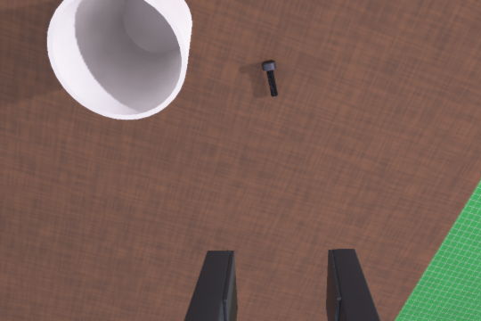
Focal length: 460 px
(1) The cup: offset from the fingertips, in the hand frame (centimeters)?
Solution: 11.8 cm to the left, then 1.3 cm up, then 24.4 cm forward
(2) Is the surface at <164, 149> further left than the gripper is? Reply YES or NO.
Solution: YES
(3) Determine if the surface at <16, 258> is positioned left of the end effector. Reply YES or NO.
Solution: YES
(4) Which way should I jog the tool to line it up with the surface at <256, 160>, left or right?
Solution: left
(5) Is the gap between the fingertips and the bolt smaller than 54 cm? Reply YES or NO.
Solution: YES
